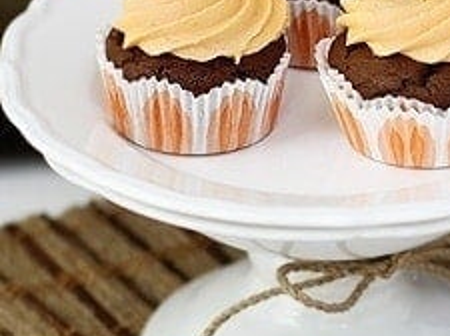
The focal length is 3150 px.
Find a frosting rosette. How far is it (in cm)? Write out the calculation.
Location: (205, 7)
Edge pixels: (121, 15), (285, 1)
Size in pixels = √((285 − 121)² + (15 − 1)²) = 165 px
Physical size ≈ 6.0 cm
Depth = focal length × physical size / size in pixels = 3150 × 6.0 / 165 = 114.5 cm
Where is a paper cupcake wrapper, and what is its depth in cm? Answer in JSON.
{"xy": [421, 121], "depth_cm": 113.2}
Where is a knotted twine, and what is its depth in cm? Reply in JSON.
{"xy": [371, 271], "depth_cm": 117.8}
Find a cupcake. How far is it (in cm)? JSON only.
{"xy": [197, 57], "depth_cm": 113.9}
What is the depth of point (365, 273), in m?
1.18
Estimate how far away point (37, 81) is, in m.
1.18
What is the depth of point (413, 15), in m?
1.13
